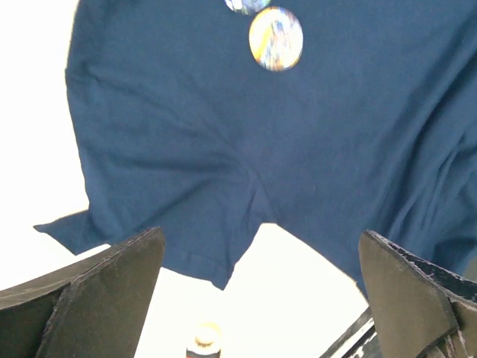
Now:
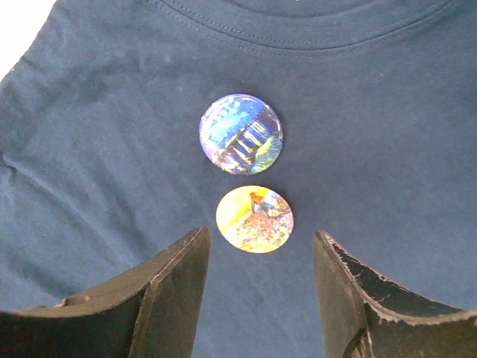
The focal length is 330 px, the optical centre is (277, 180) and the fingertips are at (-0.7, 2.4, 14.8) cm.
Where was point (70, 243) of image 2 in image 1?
[154, 126]
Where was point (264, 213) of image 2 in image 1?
[281, 30]
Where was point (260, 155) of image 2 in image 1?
out of view
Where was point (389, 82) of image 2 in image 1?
out of view
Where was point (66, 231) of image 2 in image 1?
[149, 113]
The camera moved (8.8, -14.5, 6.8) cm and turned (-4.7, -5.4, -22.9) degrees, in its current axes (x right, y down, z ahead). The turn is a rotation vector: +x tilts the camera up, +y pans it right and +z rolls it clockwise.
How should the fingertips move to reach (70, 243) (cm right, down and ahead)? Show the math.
Match in image 1: (154, 126)
Lens distortion: small
With the camera's turn undone = (154, 126) rotated by (4.7, 5.4, 22.9) degrees = (221, 63)
Parallax in y = 63 - 243 = -180 px
Pixels from centre = 63 - 180 = -117 px
Depth = (focal length * move down - pixels from centre * move ahead) / parallax = (330 * (-14.5) - (-117) * 6.8) / (-180) = (-4785 - (-795.6)) / (-180) = -3989.4 / (-180) = 22.2 cm
Right of the camera ~ -14.1 cm
Down from the camera ~ 4.3 cm
From the fingertips = (right, down, depth) - fingertips = (-14.1, 4.3, 22.2) - (-0.7, 2.4, 14.8) = (-13.4, 1.9, 7.4) cm
Would the fingertips close on that exact spot? no
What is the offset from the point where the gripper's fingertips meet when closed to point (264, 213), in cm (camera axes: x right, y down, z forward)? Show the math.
Match in image 1: (281, 30)
Lens distortion: small
With the camera's turn undone = (281, 30) rotated by (4.7, 5.4, 22.9) degrees = (379, 15)
Parallax in y = 15 - 213 = -198 px
Pixels from centre = 15 - 180 = -165 px
Depth = (focal length * move down - pixels from centre * move ahead) / parallax = (330 * (-14.5) - (-165) * 6.8) / (-198) = (-4785 - (-1122)) / (-198) = -3663 / (-198) = 18.5 cm
Right of the camera = (x - centre x) * depth / focal length = (264 - 277) * 18.5 / 330 = -0.7 cm
Down from the camera = (y - centre y) * depth / focal length = (213 - 180) * 18.5 / 330 = 1.9 cm
From the fingertips = (right, down, depth) - fingertips = (-0.7, 1.9, 18.5) - (-0.7, 2.4, 14.8) = (0.0, -0.5, 3.7) cm
Would the fingertips close on that exact spot? no
